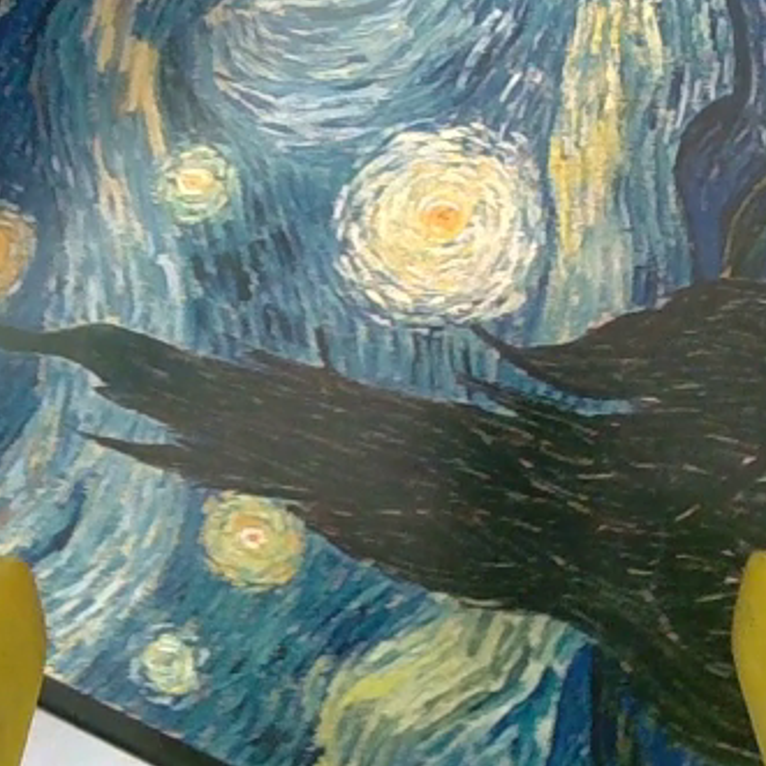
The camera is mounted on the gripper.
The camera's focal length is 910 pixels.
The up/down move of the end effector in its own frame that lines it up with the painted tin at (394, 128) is 30 mm up.
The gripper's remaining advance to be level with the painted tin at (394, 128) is 68 mm.
